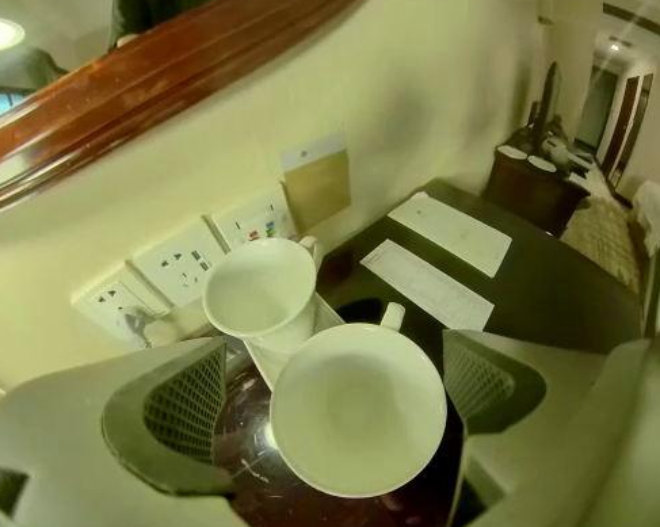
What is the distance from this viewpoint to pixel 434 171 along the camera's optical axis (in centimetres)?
43.8

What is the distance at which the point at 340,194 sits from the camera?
29.6cm

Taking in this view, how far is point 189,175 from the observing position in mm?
161

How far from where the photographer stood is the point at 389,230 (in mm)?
351

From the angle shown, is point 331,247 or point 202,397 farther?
point 331,247

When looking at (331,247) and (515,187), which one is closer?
(331,247)

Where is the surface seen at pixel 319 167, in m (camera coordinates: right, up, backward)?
(-0.015, 0.124, -0.246)

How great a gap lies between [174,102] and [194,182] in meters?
0.08

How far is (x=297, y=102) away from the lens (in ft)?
0.58

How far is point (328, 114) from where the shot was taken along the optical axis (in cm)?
20.8

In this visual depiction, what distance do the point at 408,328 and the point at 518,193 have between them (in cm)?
103.7

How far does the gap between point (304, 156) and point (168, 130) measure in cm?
14.7

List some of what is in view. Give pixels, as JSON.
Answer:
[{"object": "wood-framed mirror", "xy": [176, 56]}, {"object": "white cup", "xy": [358, 408]}]

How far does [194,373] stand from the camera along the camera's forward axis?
0.239 feet

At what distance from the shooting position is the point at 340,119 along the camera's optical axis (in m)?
0.22

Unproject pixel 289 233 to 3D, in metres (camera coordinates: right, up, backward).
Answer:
(-0.055, 0.040, -0.272)

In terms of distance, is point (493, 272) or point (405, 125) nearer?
point (493, 272)

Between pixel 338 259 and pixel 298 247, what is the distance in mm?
171
